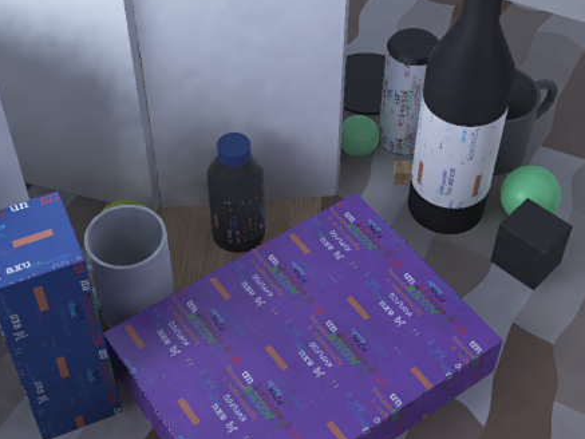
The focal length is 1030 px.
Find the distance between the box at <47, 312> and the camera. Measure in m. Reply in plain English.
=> The box at <47, 312> sits 0.736 m from the camera.
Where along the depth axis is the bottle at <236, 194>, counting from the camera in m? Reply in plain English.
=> The estimated depth of the bottle at <236, 194> from the camera is 0.920 m.
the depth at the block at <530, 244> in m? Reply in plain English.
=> The z-distance from the camera to the block at <530, 244> is 0.923 m.
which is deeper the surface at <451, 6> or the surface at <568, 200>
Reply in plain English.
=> Ranking the surface at <451, 6> and the surface at <568, 200> by depth, the farther comes out as the surface at <451, 6>.
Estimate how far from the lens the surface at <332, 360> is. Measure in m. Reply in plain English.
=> The range from the camera to the surface at <332, 360> is 0.853 m.
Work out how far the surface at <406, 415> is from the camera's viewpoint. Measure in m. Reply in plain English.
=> The image puts the surface at <406, 415> at a depth of 0.845 m.
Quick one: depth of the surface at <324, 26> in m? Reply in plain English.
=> In this image, the depth of the surface at <324, 26> is roughly 0.859 m.
